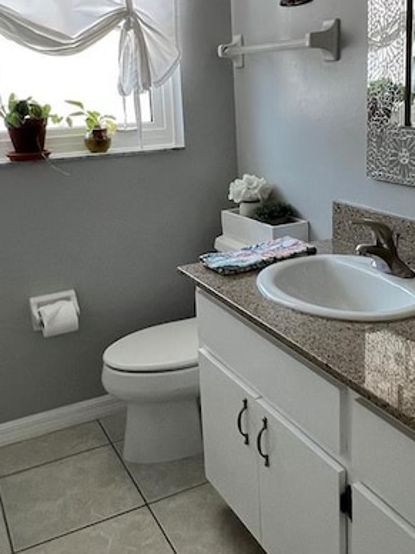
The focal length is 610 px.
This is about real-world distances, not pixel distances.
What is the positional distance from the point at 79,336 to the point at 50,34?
3.83 ft

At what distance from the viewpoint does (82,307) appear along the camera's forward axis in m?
2.52

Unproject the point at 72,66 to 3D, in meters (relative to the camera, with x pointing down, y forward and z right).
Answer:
(-0.81, 2.32, -0.51)

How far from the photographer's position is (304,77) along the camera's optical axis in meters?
2.02

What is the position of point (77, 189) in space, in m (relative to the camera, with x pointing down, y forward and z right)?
(-0.35, 2.39, -0.50)

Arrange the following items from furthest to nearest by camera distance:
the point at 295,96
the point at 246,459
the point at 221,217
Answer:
the point at 221,217 → the point at 295,96 → the point at 246,459

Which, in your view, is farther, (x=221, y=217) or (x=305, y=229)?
(x=221, y=217)

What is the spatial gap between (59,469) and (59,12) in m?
1.65

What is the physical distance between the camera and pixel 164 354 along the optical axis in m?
2.23

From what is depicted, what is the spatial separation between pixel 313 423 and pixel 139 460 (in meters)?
1.18

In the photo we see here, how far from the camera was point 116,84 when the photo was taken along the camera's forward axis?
93.8 inches

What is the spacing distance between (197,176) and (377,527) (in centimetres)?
170

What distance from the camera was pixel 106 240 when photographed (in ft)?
8.17

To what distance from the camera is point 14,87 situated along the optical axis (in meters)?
2.25

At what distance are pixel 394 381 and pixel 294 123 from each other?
1.28 meters

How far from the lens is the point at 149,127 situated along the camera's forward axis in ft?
8.17

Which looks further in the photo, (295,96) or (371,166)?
(295,96)

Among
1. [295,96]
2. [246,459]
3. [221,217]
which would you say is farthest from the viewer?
[221,217]

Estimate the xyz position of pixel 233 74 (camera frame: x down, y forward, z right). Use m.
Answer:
(-0.85, 2.49, 0.11)

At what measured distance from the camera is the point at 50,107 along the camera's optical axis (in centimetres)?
230

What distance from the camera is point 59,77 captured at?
7.58 ft

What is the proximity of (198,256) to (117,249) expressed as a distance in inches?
14.0

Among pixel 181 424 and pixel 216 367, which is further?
pixel 181 424
